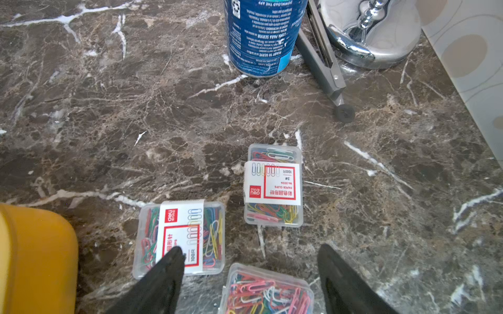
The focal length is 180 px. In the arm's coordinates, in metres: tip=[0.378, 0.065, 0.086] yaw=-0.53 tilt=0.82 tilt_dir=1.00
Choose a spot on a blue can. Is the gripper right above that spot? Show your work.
Blue can: at (261, 35)
Where the gripper would land: (247, 244)
Gap right in the image ≈ 0.009 m
Gap up in the image ≈ 0.175 m
Image right, in the arm's axes = (cos(yaw), sin(yaw)) = (cos(-0.53), sin(-0.53)) = (0.863, -0.506)
Image up, in the arm's axes = (-sin(yaw), cos(yaw)) = (0.506, 0.863)
Move = gap right × image right + gap up × image up = 0.009 × (0.863, -0.506) + 0.175 × (0.506, 0.863) = (0.096, 0.146) m
New position = tip + move = (0.378, 0.065) + (0.096, 0.146) = (0.474, 0.211) m
Length of the move = √(0.096² + 0.146²) = 0.175 m
Lined up (within 0.02 m)? 0.175 ≥ 0.02, so no
